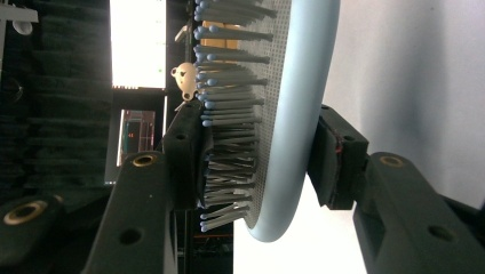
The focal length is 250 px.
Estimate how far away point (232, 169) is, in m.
0.10
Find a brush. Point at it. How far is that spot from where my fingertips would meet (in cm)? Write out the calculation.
Where the fingertips would meet: pixel (254, 126), depth ≈ 10.8 cm
Brush: pixel (261, 80), depth ≈ 9.2 cm
Ahead = object depth − fingertip depth = 9.2 − 10.8 = -1.6 cm
Right of the fingertips ≈ 0.2 cm
Down from the fingertips ≈ -1.6 cm
Straight-line distance = √(ahead² + right² + down²) = √((-1.6)² + 0.2² + (-1.6)²) = 2.3 cm
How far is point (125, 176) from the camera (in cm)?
7.1
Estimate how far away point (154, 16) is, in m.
1.63
